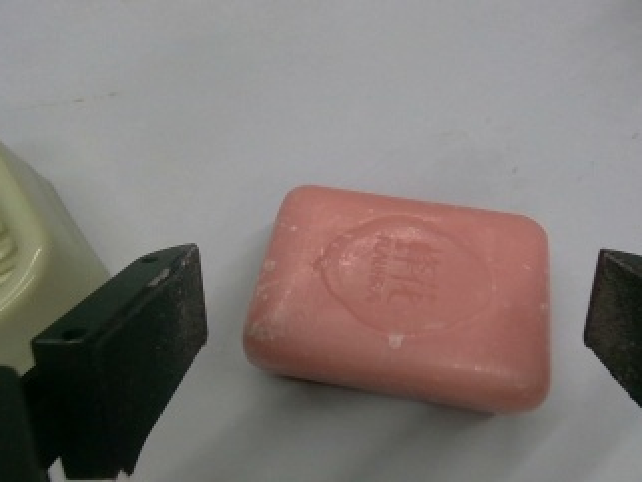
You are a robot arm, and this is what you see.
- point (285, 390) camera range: 12.6 cm.
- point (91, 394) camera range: 6.3 cm.
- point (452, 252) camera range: 11.2 cm.
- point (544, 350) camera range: 10.1 cm.
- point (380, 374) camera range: 10.2 cm.
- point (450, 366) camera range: 9.9 cm.
